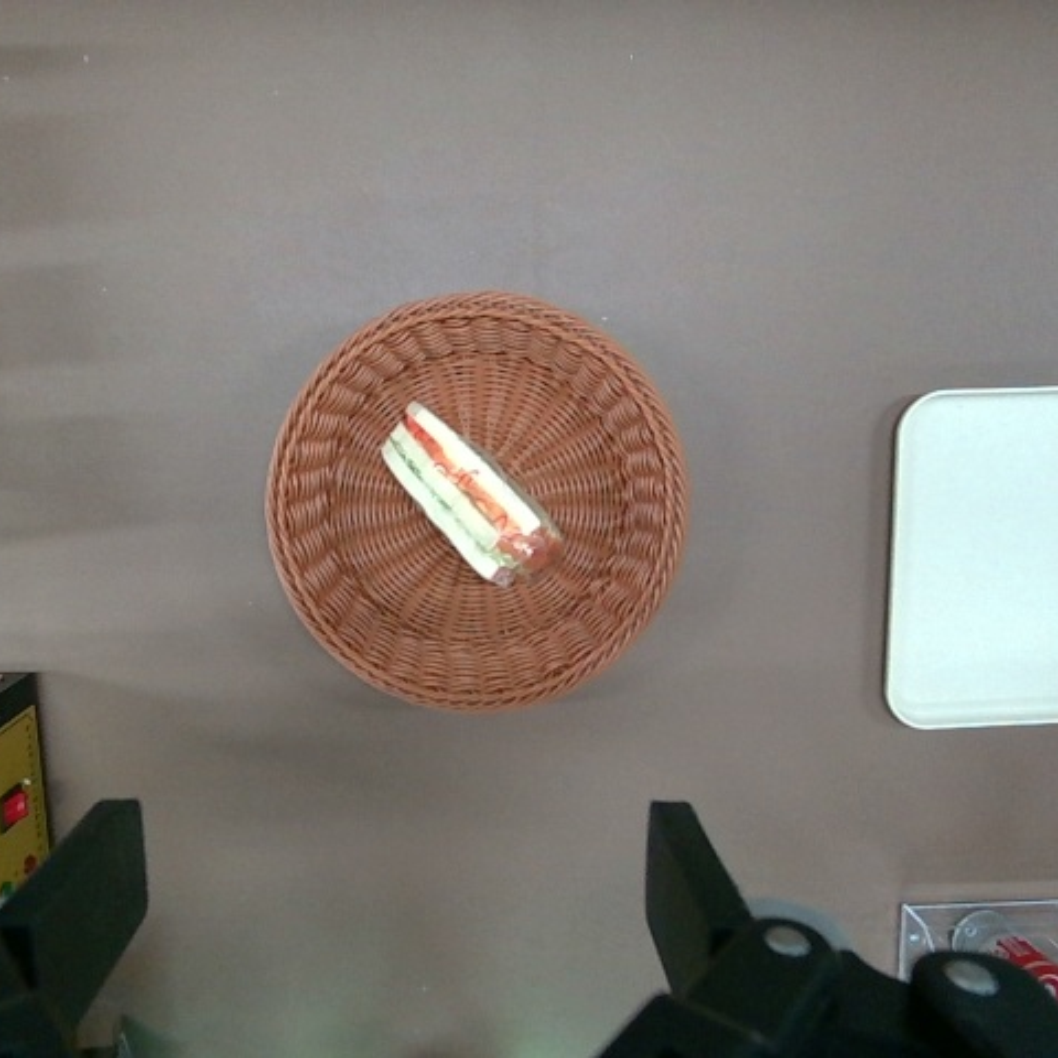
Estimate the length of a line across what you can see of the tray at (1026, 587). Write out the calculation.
True size ≈ 25.8 cm
Edge pixels: (1026, 389), (1026, 721)
Size in the image = 721 − 389 = 332 px
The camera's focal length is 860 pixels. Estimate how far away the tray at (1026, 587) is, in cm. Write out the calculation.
Distance = focal length × true size / size in the image = 860 × 25.8 / 332 = 66.8 cm
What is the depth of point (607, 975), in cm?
69.3
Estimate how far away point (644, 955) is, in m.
0.692
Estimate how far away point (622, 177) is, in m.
0.601
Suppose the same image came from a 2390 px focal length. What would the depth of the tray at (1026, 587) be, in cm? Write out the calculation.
Distance = focal length × true size / size in the image = 2390 × 25.8 / 332 = 185.7 cm
